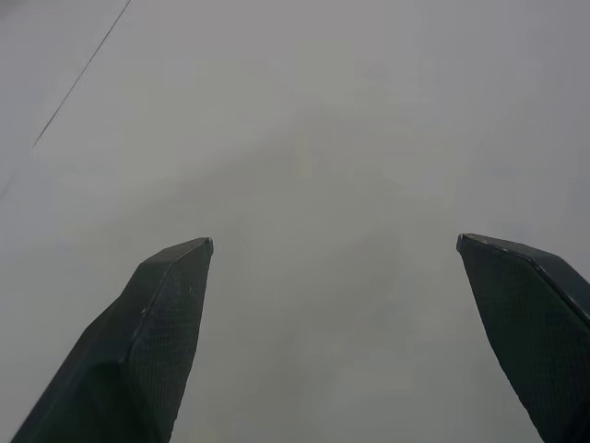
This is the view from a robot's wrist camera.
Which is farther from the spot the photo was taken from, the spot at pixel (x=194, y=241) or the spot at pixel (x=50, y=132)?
The spot at pixel (x=50, y=132) is the farther one.

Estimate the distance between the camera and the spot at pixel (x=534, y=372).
Close to 6.9cm.

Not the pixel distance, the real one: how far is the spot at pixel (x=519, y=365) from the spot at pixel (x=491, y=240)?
Roughly 3.0cm.

